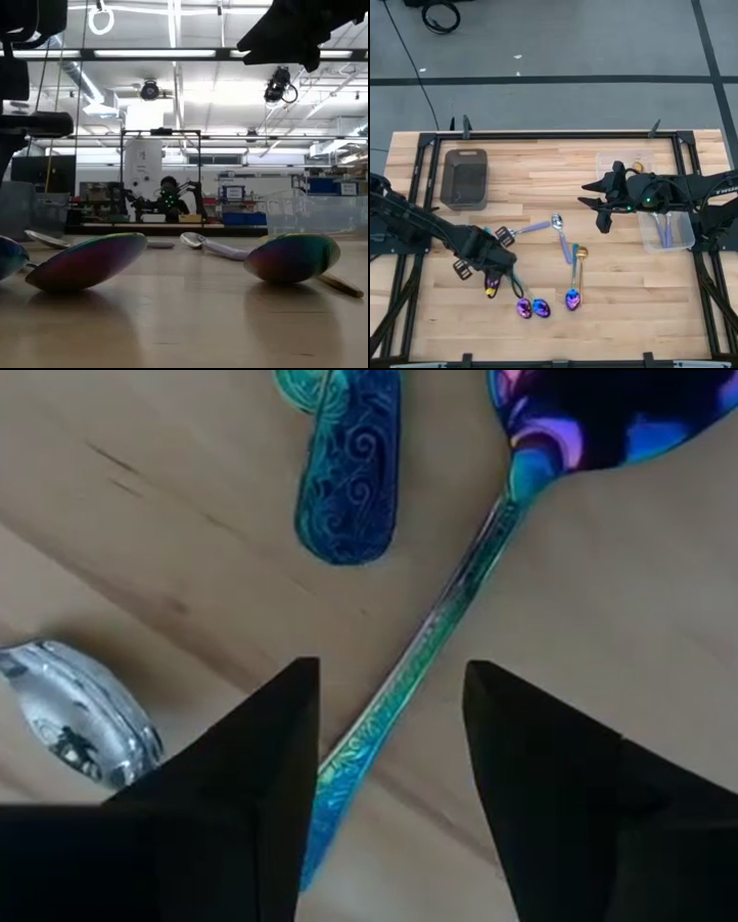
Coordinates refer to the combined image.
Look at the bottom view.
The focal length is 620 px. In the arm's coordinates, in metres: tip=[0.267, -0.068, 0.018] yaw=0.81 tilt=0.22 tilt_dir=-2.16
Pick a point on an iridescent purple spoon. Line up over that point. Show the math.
Iridescent purple spoon: at (600, 410)
Where the gripper would land: (422, 621)
Gap right in the image ≈ 0.029 m
Gap up in the image ≈ 0.048 m
Image right, in the arm's axes = (cos(yaw), sin(yaw)) = (cos(0.81), sin(0.81)) = (0.689, 0.724)
Image up, in the arm's axes = (-sin(yaw), cos(yaw)) = (-0.724, 0.689)
Move = gap right × image right + gap up × image up = 0.029 × (0.689, 0.724) + 0.048 × (-0.724, 0.689) = (-0.015, 0.054) m
Goal = tip + move = (0.267, -0.068) + (-0.015, 0.054) = (0.252, -0.014) m
Length of the move = √((-0.015)² + 0.054²) = 0.056 m
Lined up already (within 0.02 m)? 0.056 ≥ 0.02, so no
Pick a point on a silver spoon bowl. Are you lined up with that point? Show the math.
Silver spoon bowl: at (78, 714)
Where the gripper would land: (422, 621)
Gap right in the image ≈ -0.077 m
Gap up in the image ≈ -0.022 m
Image right, in the arm's axes = (cos(yaw), sin(yaw)) = (cos(0.81), sin(0.81)) = (0.689, 0.724)
Image up, in the arm's axes = (-sin(yaw), cos(yaw)) = (-0.724, 0.689)
Move = gap right × image right + gap up × image up = -0.077 × (0.689, 0.724) + (-0.022) × (-0.724, 0.689) = (-0.037, -0.071) m
Goal = tip + move = (0.267, -0.068) + (-0.037, -0.071) = (0.230, -0.139) m
Length of the move = √((-0.037)² + (-0.071)²) = 0.080 m
Lined up (within 0.02 m)? 0.080 ≥ 0.02, so no
